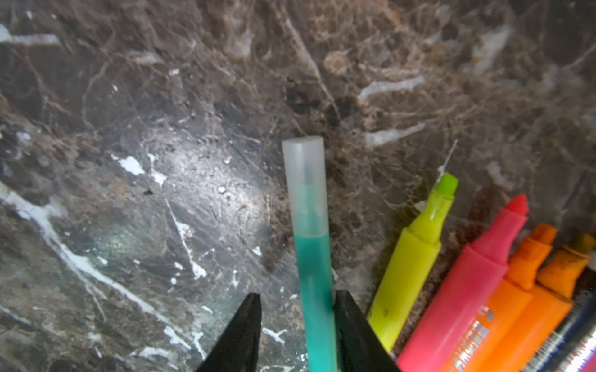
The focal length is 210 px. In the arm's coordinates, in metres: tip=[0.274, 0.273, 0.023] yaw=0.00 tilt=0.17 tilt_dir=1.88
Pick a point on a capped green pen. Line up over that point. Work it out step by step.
Capped green pen: pixel (314, 264)
Spot straight below the gripper: (298, 302)
Error right in the image ≈ 0.006 m
Error up in the image ≈ 0.021 m
Image right, in the arm's axes = (cos(yaw), sin(yaw)) = (cos(0.00), sin(0.00)) = (1.000, 0.000)
Image up, in the arm's axes = (-sin(yaw), cos(yaw)) = (0.000, 1.000)
Move = error right * image right + error up * image up = 0.006 * (1.000, 0.000) + 0.021 * (0.000, 1.000) = (0.006, 0.021) m
Target = tip + move = (0.274, 0.273) + (0.006, 0.021) = (0.280, 0.294) m
Distance to move = sqrt(0.006^2 + 0.021^2) = 0.022 m
Lined up before moving (within 0.02 m)? 0.022 >= 0.02, so no
